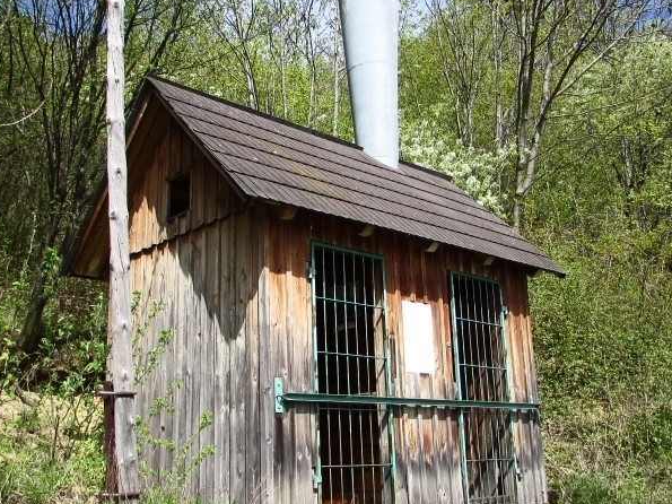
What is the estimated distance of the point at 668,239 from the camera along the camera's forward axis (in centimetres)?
1667

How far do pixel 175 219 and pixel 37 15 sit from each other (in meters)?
7.82

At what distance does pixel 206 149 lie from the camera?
21.7 feet

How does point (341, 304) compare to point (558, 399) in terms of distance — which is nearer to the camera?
point (341, 304)

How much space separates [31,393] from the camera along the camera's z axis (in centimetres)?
1073

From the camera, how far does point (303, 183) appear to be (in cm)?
715

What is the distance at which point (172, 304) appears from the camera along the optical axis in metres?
7.63

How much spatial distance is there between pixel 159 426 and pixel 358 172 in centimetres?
352

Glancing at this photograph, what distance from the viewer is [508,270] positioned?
9.84 metres

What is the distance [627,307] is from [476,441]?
18.3 ft

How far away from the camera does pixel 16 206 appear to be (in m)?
17.1

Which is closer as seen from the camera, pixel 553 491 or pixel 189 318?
pixel 189 318

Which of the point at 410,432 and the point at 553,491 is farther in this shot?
the point at 553,491

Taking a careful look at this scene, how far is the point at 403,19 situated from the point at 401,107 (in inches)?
133

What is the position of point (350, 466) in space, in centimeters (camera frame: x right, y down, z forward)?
(13, 192, 686)

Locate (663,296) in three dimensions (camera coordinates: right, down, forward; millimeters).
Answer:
(5888, 800, 13720)

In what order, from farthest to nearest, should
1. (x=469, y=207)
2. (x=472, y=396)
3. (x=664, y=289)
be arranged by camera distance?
(x=664, y=289) > (x=469, y=207) > (x=472, y=396)

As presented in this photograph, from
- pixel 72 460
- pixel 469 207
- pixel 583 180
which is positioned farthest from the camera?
pixel 583 180

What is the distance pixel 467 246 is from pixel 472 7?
11720 mm

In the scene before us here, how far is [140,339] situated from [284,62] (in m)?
12.1

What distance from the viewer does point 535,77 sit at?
18.7m

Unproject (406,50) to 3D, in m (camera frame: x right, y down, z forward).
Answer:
(2.10, -6.06, 22.80)

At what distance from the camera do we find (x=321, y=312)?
7.87 metres
